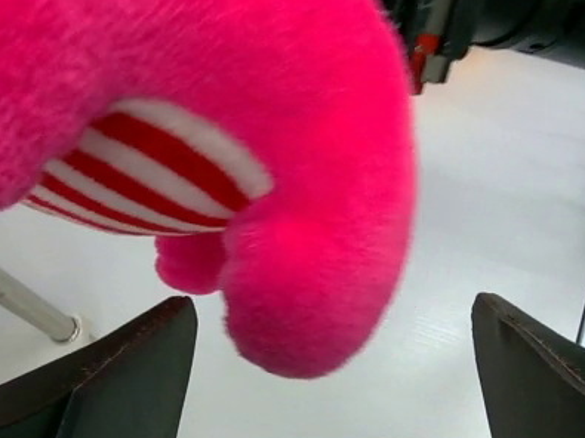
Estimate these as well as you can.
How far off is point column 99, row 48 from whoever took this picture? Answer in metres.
0.077 m
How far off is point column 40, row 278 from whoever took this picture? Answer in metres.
0.705 m
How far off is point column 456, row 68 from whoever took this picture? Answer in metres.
0.794 m
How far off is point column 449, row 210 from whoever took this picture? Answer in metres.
0.689 m
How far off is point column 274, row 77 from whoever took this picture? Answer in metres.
0.090 m
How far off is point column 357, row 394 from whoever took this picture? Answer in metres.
0.597 m
